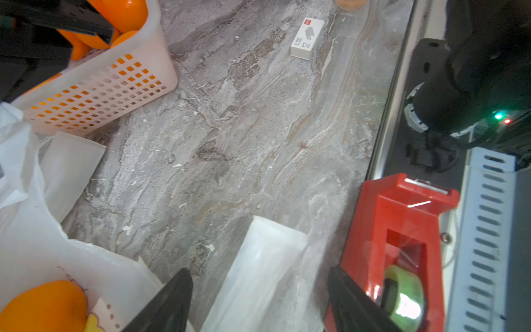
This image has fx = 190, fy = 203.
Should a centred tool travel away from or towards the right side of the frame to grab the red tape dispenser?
towards
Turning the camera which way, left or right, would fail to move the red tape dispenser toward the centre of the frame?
left
